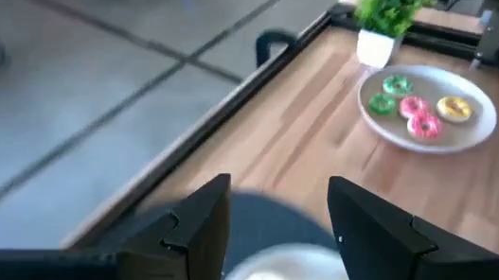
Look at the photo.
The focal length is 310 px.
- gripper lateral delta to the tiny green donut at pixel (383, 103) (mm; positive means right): 194
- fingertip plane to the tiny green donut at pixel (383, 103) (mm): 396
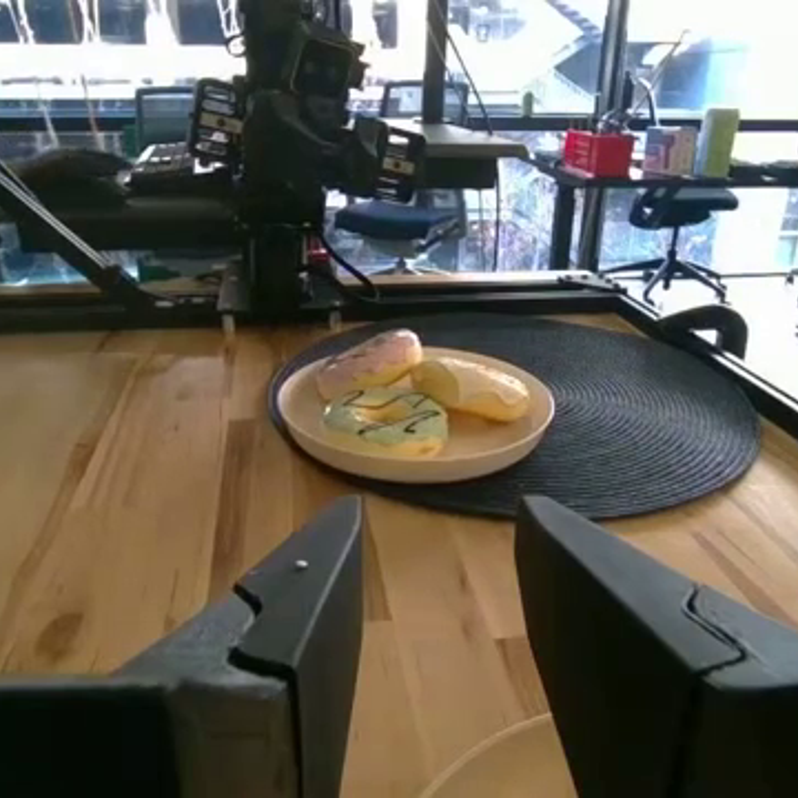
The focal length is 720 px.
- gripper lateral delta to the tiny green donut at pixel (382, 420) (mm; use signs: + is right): -13
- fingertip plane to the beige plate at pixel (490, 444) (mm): 336
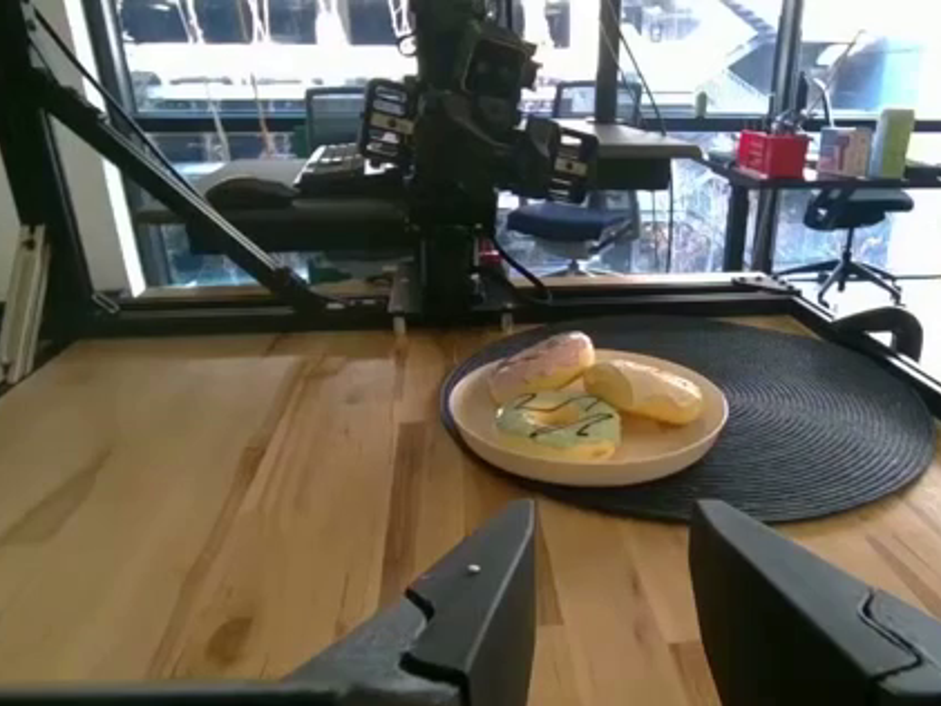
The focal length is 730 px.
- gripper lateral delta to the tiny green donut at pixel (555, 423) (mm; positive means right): -13
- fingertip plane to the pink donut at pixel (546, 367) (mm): 385
